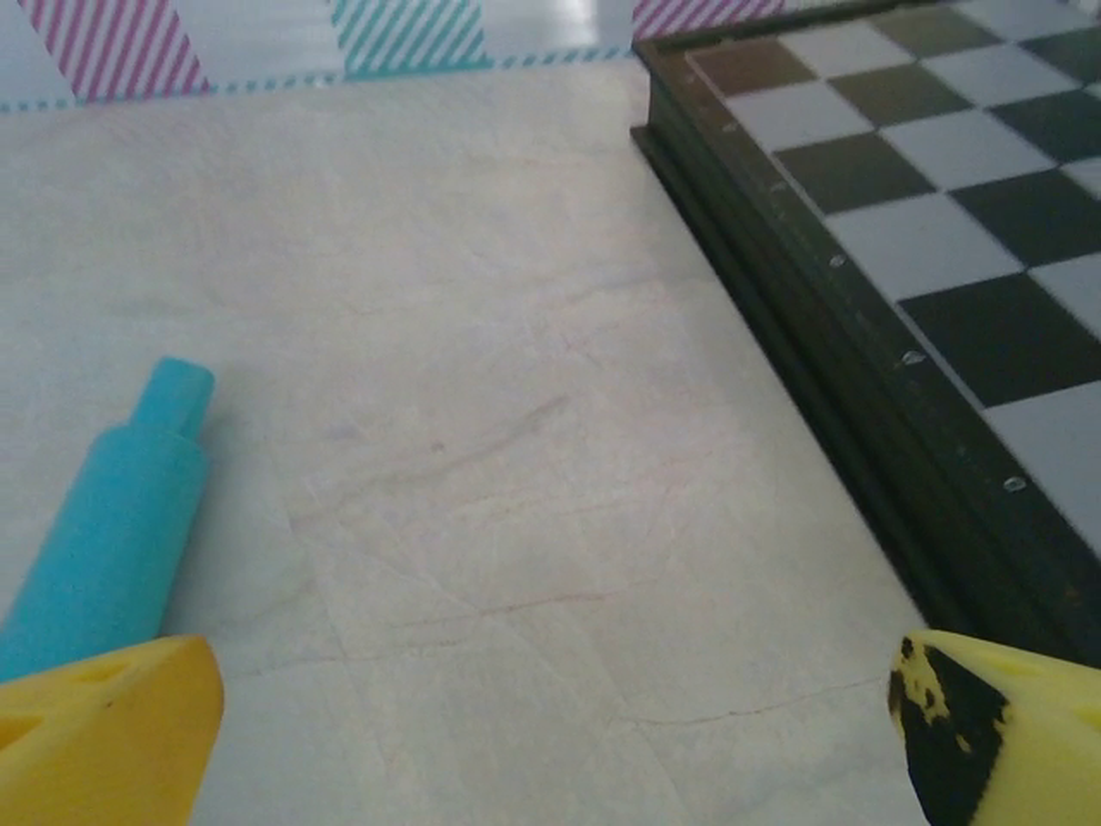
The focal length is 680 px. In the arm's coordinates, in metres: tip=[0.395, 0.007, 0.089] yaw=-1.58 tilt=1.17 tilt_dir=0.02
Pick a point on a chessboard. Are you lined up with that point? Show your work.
Chessboard: at (895, 258)
Going straight down, the gripper lands at: (575, 794)
Error right in the image ≈ 0.099 m
Error up in the image ≈ 0.127 m
Image right, in the arm's axes = (cos(yaw), sin(yaw)) = (cos(-1.58), sin(-1.58)) = (-0.009, -1.000)
Image up, in the arm's axes = (-sin(yaw), cos(yaw)) = (1.000, -0.009)
Move = error right * image right + error up * image up = 0.099 * (-0.009, -1.000) + 0.127 * (1.000, -0.009) = (0.126, -0.100) m
Target = tip + move = (0.395, 0.007) + (0.126, -0.100) = (0.521, -0.093) m
Length of the move = sqrt(0.126^2 + (-0.100)^2) = 0.161 m
Lined up (within 0.02 m)? 0.161 >= 0.02, so no
